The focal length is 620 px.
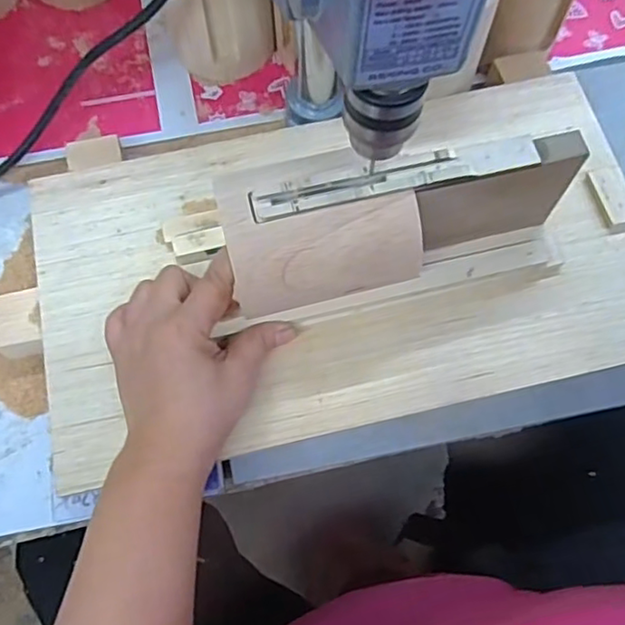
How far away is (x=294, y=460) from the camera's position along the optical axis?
1.263ft

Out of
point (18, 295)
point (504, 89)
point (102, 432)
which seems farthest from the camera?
point (504, 89)

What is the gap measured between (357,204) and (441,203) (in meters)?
0.057

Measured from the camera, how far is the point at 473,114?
0.437 m

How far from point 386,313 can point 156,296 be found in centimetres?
13.6

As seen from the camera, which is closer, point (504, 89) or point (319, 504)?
point (504, 89)

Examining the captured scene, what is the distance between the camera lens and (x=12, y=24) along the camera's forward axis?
1.679 feet

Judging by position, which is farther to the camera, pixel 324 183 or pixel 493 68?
pixel 493 68

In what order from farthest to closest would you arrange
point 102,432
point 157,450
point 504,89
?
point 504,89
point 102,432
point 157,450

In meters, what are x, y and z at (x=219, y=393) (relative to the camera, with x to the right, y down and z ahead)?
(-0.048, 0.042, 0.319)

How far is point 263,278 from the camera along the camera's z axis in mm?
315

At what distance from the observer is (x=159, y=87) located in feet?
1.589

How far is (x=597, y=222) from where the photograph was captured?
15.97 inches

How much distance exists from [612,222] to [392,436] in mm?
196

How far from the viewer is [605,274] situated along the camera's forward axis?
393mm

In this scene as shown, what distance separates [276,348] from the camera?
36.2cm

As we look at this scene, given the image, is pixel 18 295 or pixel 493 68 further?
pixel 493 68

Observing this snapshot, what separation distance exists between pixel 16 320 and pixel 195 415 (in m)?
0.156

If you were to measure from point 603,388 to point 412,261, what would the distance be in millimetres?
172

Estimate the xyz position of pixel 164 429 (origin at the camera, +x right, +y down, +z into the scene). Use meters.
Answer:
(-0.074, 0.058, 0.308)

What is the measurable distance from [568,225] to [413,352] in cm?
13.5

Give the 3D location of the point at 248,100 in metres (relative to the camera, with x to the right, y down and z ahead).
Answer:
(-0.049, -0.163, 0.478)

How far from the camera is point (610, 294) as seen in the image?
38.8 cm
